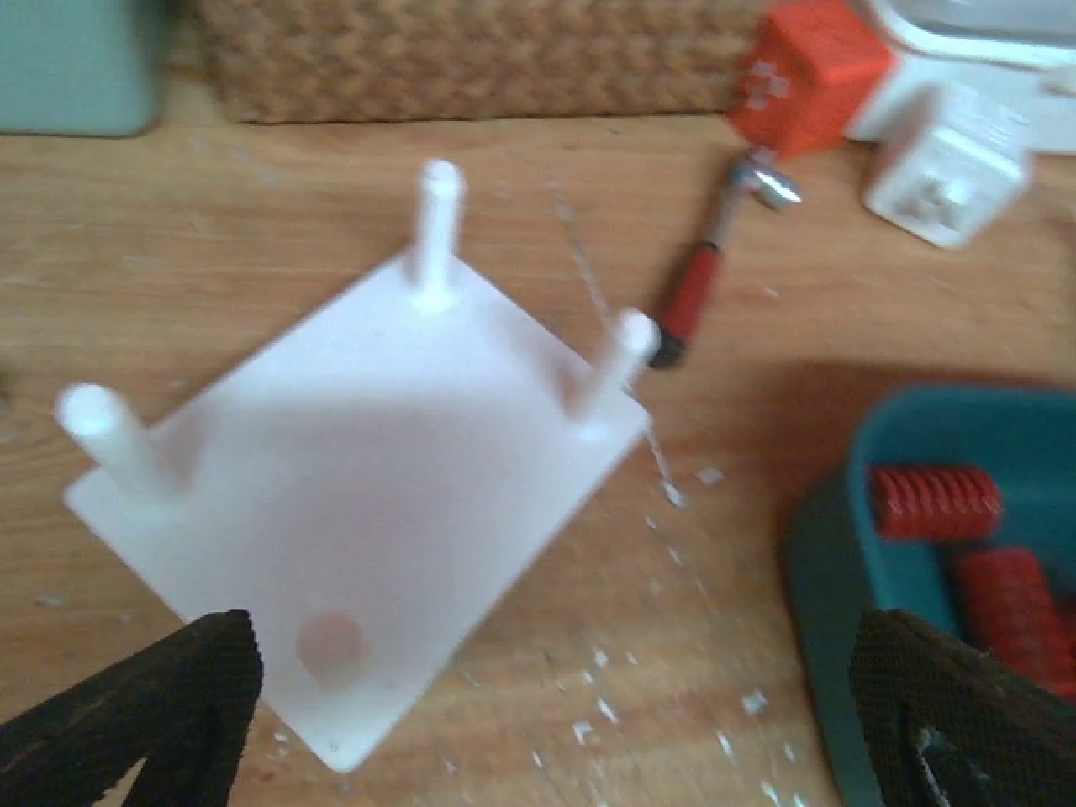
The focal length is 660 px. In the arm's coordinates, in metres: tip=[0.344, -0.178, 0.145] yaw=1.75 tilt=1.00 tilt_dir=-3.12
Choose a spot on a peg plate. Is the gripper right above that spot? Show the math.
Peg plate: at (362, 523)
Going straight down, the gripper lands at: (462, 724)
Gap right in the image ≈ -0.038 m
Gap up in the image ≈ 0.057 m
Image right, in the arm's axes = (cos(yaw), sin(yaw)) = (cos(1.75), sin(1.75)) = (-0.178, 0.984)
Image up, in the arm's axes = (-sin(yaw), cos(yaw)) = (-0.984, -0.178)
Move = gap right × image right + gap up × image up = -0.038 × (-0.178, 0.984) + 0.057 × (-0.984, -0.178) = (-0.049, -0.048) m
Target = tip + move = (0.344, -0.178) + (-0.049, -0.048) = (0.295, -0.226) m
Length of the move = √((-0.049)² + (-0.048)²) = 0.069 m
Lined up (within 0.02 m)? 0.069 ≥ 0.02, so no
